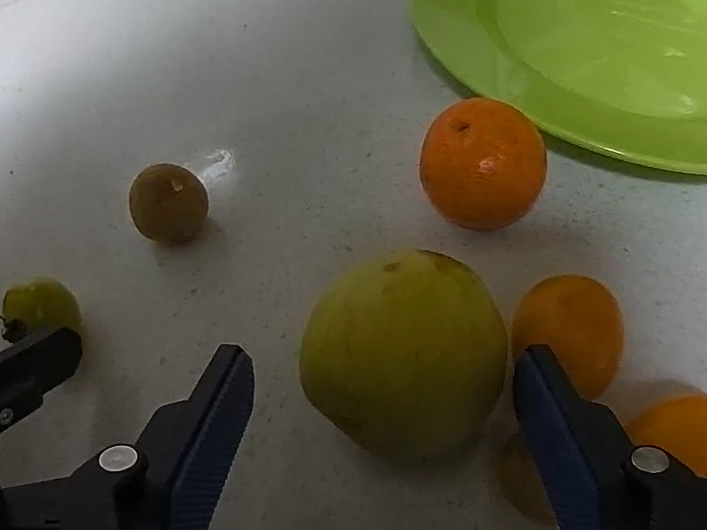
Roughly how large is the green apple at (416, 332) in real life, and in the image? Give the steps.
True span ≈ 4.7 cm
Opposite edges: (358, 443), (455, 260)
Span in pixels = √((455 - 358)² + (443 - 260)²) = 207 px
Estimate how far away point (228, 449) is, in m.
0.09
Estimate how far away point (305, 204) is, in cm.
19.3
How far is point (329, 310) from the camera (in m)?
0.12
